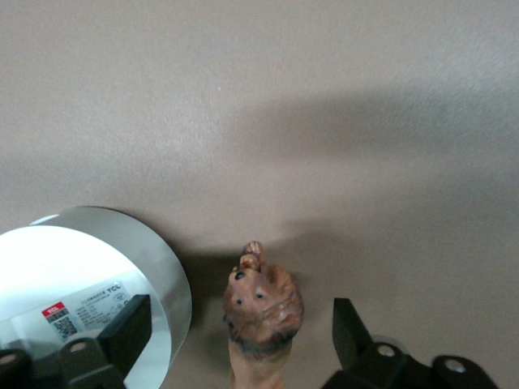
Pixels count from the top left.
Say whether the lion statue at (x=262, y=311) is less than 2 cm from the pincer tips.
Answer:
No
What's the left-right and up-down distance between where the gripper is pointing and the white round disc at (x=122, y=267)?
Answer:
Left by 5.8 cm / up by 2.9 cm
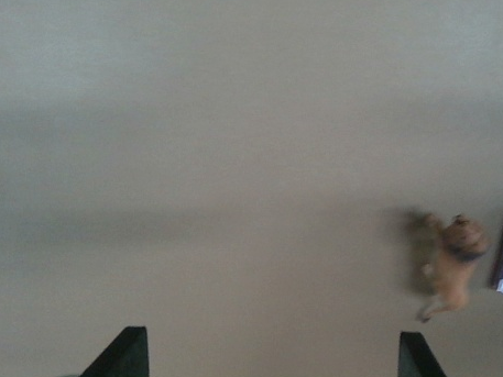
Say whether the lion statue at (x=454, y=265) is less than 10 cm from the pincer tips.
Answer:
No
